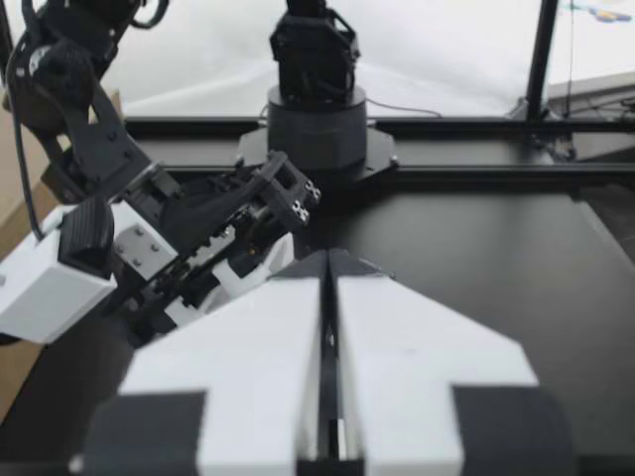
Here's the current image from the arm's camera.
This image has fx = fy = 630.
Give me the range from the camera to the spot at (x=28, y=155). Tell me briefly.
21.5 inches or so.
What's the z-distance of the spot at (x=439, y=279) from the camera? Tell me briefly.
Approximately 23.9 inches.
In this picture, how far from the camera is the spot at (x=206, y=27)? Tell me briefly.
Roughly 40.5 inches from the viewpoint.
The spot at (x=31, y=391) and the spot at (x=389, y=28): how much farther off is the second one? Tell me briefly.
The gap is 20.3 inches.
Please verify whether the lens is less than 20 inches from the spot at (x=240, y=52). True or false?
False.
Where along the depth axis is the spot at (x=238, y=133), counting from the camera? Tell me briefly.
35.7 inches, roughly.
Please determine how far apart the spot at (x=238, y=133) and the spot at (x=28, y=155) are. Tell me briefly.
15.3 inches
